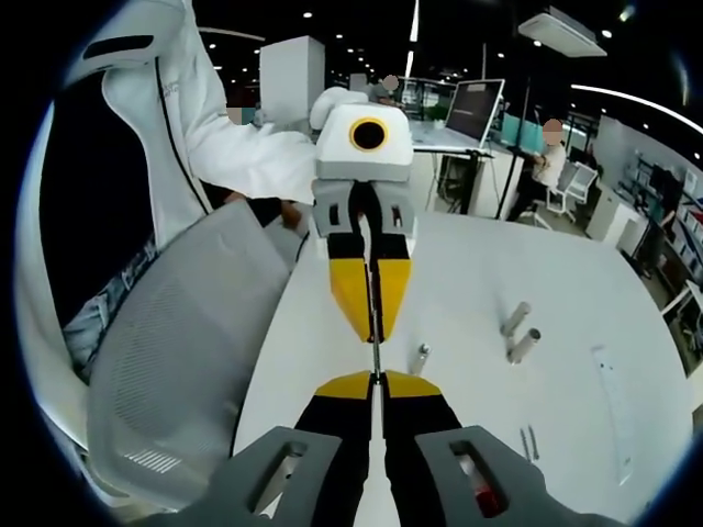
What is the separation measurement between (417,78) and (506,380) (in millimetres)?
5616

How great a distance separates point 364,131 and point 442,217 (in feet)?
1.573

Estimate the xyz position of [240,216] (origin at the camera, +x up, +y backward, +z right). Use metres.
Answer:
(0.081, -0.320, -0.198)

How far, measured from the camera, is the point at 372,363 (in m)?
0.281

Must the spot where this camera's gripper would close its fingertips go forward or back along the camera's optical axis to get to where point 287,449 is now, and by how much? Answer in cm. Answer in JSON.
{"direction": "back", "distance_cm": 7.5}

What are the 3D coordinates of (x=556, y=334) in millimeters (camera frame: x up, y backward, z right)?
(-117, -299, 337)

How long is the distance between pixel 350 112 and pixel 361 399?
0.550 ft

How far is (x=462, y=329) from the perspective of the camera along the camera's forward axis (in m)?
0.320

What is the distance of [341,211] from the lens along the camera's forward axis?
15.9 centimetres

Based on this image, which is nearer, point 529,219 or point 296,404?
point 296,404

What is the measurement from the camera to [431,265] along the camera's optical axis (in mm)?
431

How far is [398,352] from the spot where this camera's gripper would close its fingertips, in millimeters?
180

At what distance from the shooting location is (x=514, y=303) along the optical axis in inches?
14.08

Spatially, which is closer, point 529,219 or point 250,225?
point 250,225

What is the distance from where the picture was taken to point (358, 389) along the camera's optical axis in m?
0.089

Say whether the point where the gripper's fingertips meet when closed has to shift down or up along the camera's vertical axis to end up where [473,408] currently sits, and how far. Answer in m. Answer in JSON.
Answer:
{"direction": "down", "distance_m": 0.112}

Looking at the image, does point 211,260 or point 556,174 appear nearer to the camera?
point 211,260

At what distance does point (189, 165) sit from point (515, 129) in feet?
6.528

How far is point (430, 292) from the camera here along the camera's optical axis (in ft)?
1.243

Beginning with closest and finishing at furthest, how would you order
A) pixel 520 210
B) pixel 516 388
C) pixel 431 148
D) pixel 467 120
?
pixel 516 388
pixel 431 148
pixel 467 120
pixel 520 210

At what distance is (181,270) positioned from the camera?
0.227 meters

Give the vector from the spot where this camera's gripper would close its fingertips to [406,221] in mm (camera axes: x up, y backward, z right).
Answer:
(95, -36, 25)

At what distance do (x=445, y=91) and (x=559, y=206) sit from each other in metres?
3.760

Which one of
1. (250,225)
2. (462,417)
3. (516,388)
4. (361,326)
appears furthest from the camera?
(250,225)

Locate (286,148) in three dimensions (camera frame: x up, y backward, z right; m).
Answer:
(0.144, -0.241, -0.097)

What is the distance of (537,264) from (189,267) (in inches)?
26.36

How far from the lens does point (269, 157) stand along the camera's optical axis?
0.242m
